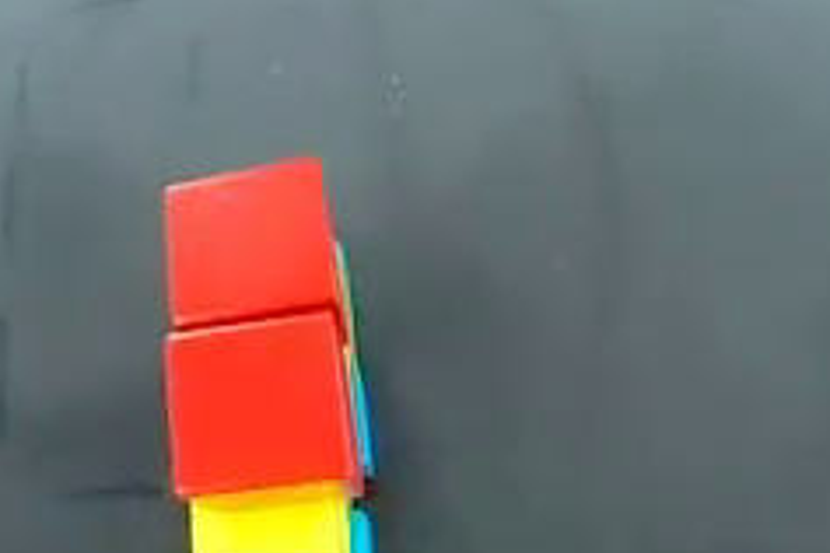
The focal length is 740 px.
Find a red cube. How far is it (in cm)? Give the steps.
Position in the image: (257, 386)
Edges: (170, 414), (349, 401)
Span in pixels = sqrt((349 - 170)**2 + (414 - 401)**2) = 179 px
Real span ~ 3.1 cm
Depth = focal length * real span / span in pixels = 740 * 3.1 / 179 = 12.8 cm
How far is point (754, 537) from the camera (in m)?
0.216
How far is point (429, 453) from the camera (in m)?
0.236
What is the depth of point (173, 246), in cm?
13.6
